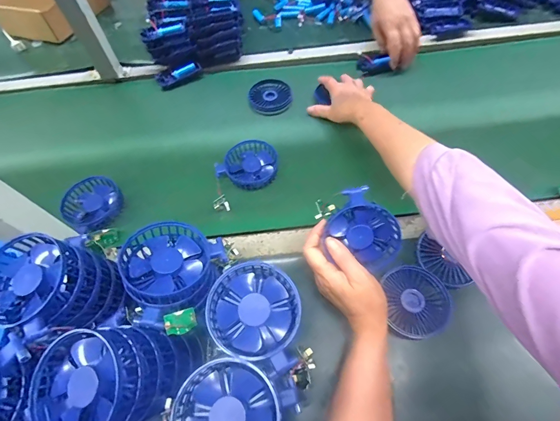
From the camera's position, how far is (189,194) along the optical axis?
1.763 ft

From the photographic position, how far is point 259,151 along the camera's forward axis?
0.533 metres

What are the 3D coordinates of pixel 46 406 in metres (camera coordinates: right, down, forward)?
(-0.196, 0.164, 0.259)

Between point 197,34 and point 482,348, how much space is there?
722 millimetres

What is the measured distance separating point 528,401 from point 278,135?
532 mm

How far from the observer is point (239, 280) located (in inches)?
12.70

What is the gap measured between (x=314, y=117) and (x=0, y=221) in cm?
48.5

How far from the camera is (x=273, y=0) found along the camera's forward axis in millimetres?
782

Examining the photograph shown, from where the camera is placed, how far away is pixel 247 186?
0.509 meters

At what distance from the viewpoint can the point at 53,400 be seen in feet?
0.861

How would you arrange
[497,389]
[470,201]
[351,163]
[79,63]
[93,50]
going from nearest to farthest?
[470,201] → [497,389] → [351,163] → [93,50] → [79,63]

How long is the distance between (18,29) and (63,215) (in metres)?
0.575

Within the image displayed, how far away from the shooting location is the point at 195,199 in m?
0.537

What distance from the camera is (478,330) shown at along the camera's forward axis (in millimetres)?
389

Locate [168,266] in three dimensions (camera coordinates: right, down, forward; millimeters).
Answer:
(-117, 58, 324)

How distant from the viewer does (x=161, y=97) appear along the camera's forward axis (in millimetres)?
658

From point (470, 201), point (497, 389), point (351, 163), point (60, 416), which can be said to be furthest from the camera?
point (351, 163)

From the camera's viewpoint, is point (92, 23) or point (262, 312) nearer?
point (262, 312)

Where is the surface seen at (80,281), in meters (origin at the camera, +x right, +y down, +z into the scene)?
(-0.201, 0.072, 0.311)

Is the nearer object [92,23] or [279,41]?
[92,23]

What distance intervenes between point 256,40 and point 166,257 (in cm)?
55.8

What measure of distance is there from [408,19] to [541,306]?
1.874ft

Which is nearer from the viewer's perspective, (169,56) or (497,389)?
(497,389)
